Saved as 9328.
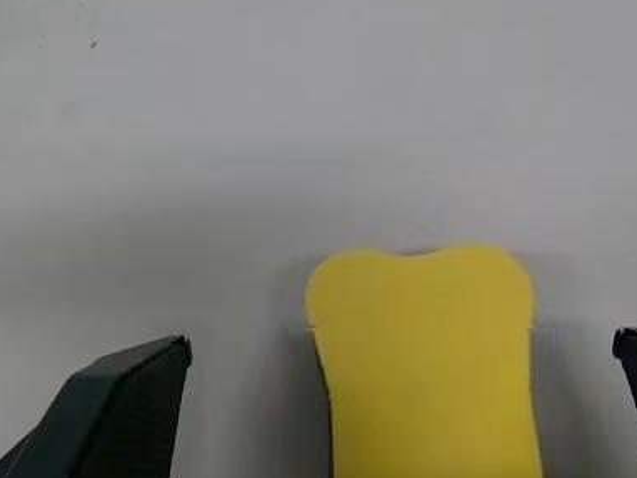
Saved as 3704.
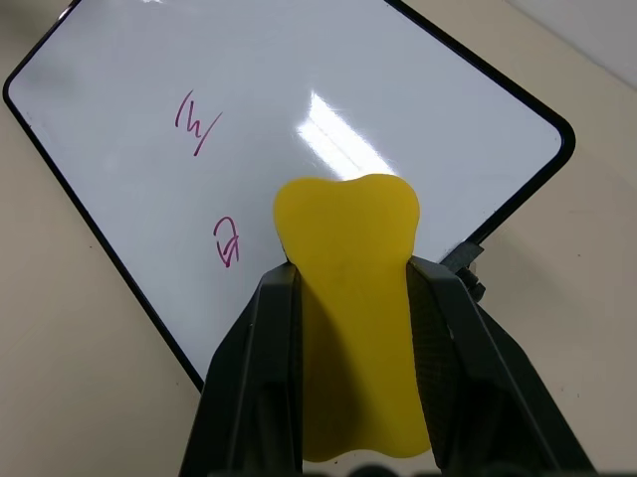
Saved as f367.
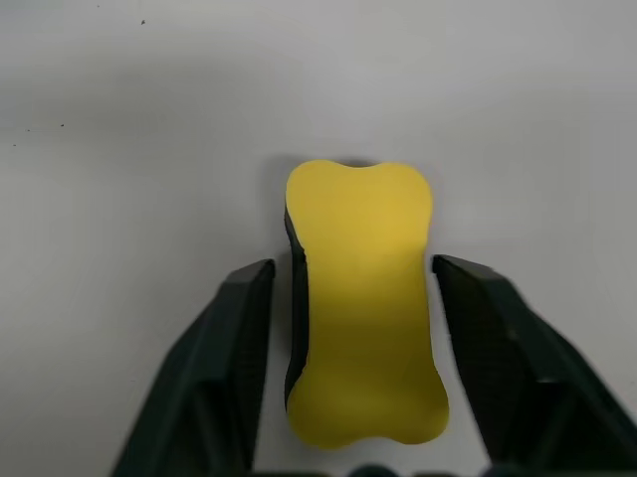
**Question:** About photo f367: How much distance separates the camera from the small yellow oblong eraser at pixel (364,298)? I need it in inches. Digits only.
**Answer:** 3.6

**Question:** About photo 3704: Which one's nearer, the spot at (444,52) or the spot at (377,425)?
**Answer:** spot at (377,425)

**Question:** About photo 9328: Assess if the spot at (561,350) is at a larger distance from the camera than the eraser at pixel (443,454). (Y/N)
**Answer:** Y

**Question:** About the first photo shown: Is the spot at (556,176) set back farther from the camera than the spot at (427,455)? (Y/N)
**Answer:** Y

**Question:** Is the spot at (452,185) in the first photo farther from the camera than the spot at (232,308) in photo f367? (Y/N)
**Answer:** Y

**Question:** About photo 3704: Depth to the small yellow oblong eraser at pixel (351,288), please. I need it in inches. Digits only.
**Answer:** 3.7

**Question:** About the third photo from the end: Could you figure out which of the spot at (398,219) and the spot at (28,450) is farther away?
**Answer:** spot at (398,219)

